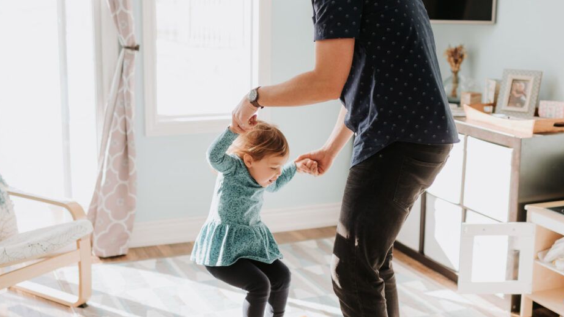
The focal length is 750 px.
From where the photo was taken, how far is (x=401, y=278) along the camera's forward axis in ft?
11.7

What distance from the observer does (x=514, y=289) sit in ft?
10.0

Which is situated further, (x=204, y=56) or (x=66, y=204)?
(x=204, y=56)

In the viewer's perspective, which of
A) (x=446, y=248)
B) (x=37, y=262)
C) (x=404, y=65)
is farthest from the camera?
(x=446, y=248)

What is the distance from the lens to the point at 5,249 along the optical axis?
9.03 ft

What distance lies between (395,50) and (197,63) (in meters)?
2.38

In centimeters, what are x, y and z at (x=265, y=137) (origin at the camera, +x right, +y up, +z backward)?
(-6, 7, -248)

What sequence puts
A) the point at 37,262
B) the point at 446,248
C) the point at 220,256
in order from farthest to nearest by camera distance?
the point at 446,248, the point at 37,262, the point at 220,256

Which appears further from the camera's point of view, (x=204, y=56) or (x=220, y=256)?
(x=204, y=56)

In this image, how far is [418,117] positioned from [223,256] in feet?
2.98

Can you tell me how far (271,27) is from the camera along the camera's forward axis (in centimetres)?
413

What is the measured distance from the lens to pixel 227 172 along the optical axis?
2514mm

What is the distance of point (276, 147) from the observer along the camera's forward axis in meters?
2.49

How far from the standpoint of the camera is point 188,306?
321 centimetres

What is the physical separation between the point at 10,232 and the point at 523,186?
7.07ft

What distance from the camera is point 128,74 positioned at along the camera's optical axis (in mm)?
3741

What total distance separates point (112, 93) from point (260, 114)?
84cm

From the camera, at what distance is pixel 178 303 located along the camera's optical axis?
3.24m

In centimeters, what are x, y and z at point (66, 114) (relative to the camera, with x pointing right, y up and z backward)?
(-110, 22, -383)

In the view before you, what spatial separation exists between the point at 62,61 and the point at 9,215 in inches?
36.7

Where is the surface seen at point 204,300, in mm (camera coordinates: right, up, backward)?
(-342, -623, -3280)

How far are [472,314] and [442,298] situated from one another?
20 cm

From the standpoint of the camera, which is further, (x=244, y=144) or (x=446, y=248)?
(x=446, y=248)
